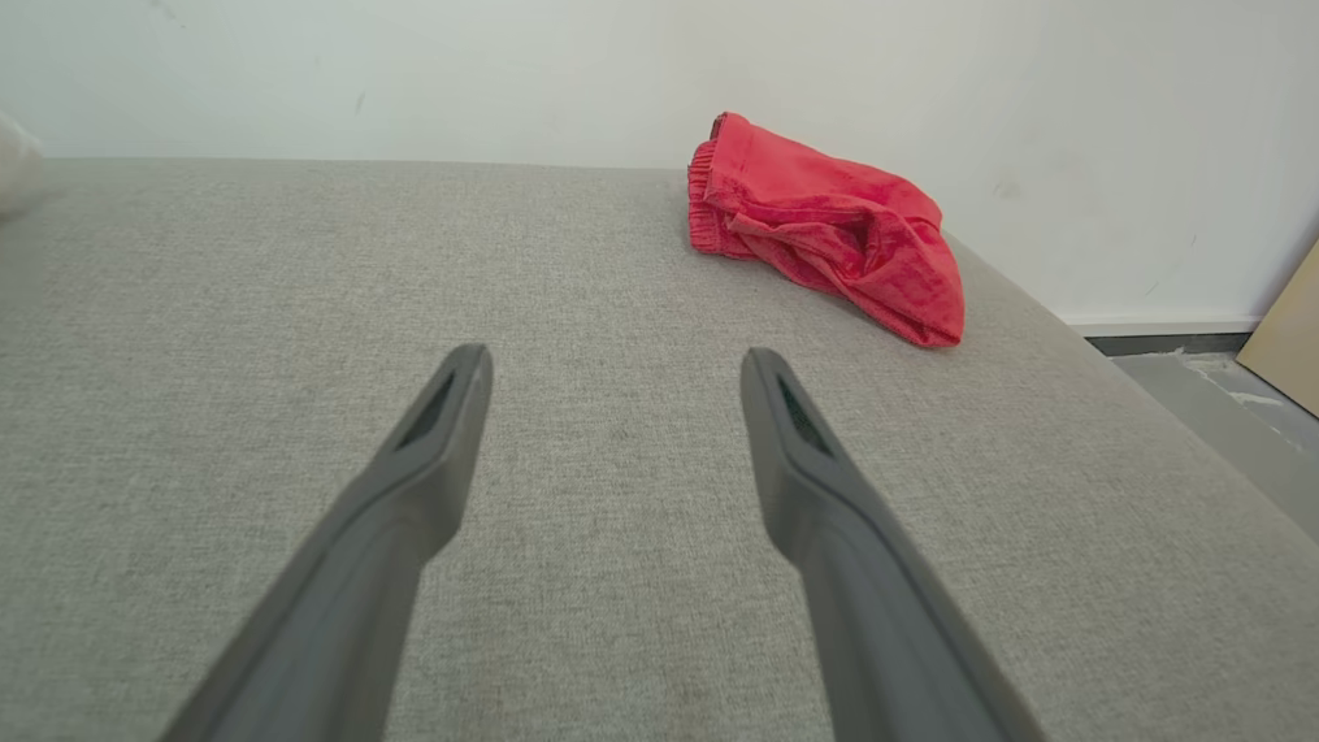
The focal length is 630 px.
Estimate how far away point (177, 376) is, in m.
0.229
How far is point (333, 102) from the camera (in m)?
0.602
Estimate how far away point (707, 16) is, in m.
0.610
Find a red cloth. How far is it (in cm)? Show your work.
Location: (795, 207)
Opposite edges: (690, 167), (961, 283)
Size in pixels = sqrt((961 - 690)^2 + (283 - 167)^2) = 295 px
True size: about 15.1 cm
Depth = focal length * true size / size in pixels = 630 * 15.1 / 295 = 32.2 cm
